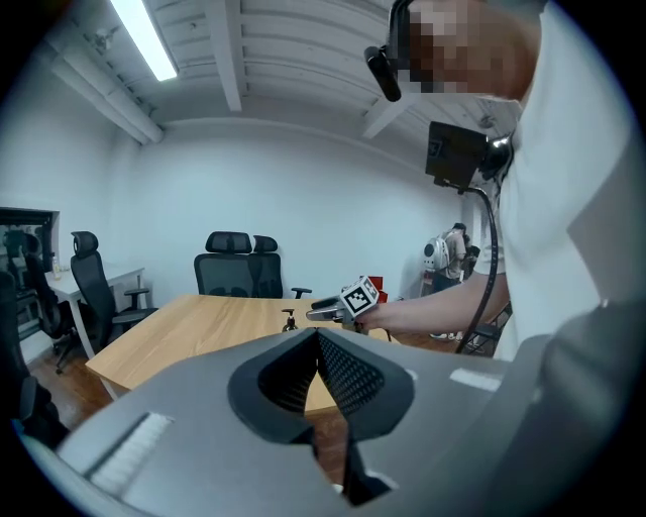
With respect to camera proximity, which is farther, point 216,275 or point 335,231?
point 335,231

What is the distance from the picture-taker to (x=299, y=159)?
54.26 inches

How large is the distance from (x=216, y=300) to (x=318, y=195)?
1.269m

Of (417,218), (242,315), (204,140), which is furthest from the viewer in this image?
(417,218)

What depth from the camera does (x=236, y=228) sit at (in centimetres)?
137.1

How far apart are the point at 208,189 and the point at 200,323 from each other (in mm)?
1339

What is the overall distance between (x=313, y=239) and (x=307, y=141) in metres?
1.035

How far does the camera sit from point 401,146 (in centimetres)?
154.5

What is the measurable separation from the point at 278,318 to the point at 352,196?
1356 millimetres

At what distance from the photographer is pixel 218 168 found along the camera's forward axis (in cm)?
124.3

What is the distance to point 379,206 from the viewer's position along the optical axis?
161.2cm

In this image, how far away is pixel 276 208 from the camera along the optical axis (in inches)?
55.77

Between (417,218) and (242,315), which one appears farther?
(417,218)

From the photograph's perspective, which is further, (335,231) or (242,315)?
(335,231)

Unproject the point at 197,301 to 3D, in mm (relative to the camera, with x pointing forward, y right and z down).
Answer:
(783, -787, 280)

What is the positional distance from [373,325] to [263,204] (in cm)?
141.5

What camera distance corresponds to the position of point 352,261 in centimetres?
164.2

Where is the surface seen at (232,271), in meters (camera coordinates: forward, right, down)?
(1.065, -0.685, 0.108)

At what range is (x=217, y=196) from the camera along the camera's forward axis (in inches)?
50.67

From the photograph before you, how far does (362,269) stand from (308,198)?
0.961 m

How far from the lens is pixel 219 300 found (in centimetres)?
88.0

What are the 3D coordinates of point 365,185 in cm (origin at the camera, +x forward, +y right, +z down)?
(154.1, 47.3, -78.3)

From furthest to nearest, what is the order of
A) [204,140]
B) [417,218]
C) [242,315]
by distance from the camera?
[417,218] > [204,140] > [242,315]
